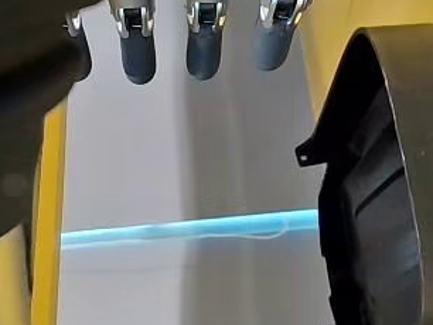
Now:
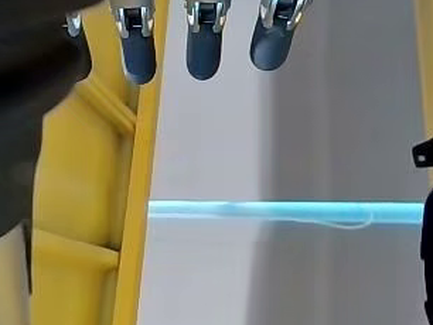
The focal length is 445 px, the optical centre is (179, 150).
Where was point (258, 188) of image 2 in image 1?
[180, 208]
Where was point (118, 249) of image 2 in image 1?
hidden
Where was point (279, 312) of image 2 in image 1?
out of view
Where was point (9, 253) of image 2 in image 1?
on the gripper
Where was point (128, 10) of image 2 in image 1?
on the gripper
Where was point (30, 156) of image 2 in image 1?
on the gripper
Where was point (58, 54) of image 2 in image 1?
on the gripper
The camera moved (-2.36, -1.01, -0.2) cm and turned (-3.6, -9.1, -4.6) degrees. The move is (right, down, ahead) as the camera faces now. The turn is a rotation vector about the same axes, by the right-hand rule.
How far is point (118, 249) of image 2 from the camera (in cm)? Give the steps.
Same point in image 1: hidden, so can't triangulate
Depth ~ 53.6 cm
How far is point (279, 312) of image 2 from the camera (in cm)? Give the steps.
Same point in image 1: out of view, so can't triangulate
Depth ~ 79.4 cm
